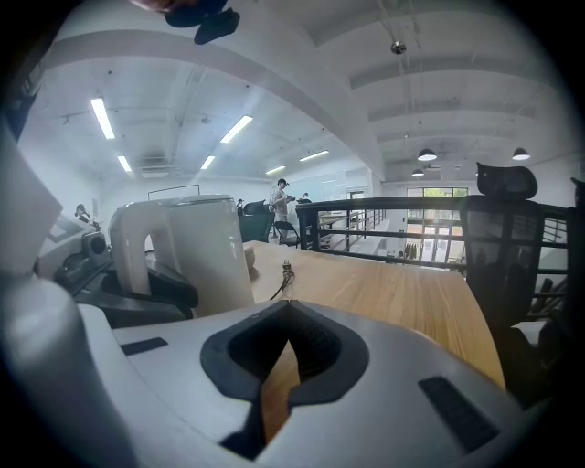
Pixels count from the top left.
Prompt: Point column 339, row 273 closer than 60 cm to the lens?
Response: yep

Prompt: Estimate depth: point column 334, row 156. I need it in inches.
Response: 187.1 in

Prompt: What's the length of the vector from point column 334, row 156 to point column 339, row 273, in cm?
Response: 538.8 cm

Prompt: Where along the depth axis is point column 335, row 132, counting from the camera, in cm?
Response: 186.1 cm

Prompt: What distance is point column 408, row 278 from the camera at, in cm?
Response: 34.7 cm

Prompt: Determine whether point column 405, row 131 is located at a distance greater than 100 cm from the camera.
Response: yep

